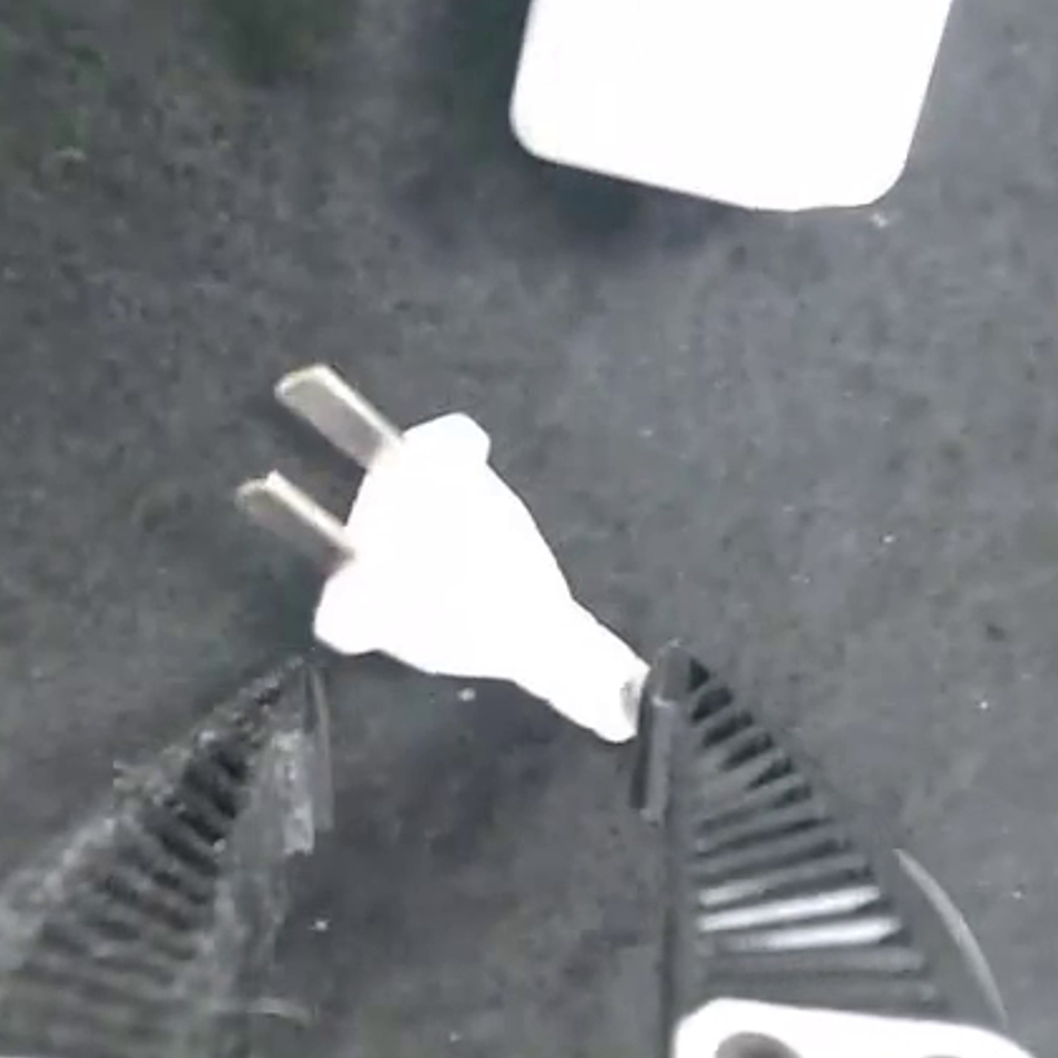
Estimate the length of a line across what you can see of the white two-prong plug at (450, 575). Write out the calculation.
True span ~ 2.2 cm
Opposite edges: (418, 670), (488, 465)
Span in the image = sqrt((488 - 418)**2 + (670 - 465)**2) = 217 px
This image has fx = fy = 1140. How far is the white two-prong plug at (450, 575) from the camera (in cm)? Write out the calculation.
Distance = focal length * true span / span in the image = 1140 * 2.2 / 217 = 11.6 cm
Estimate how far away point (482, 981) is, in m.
0.143
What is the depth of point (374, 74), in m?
0.102
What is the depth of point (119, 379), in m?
0.106
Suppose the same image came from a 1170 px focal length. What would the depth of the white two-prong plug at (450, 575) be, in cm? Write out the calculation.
Distance = focal length * true span / span in the image = 1170 * 2.2 / 217 = 11.9 cm
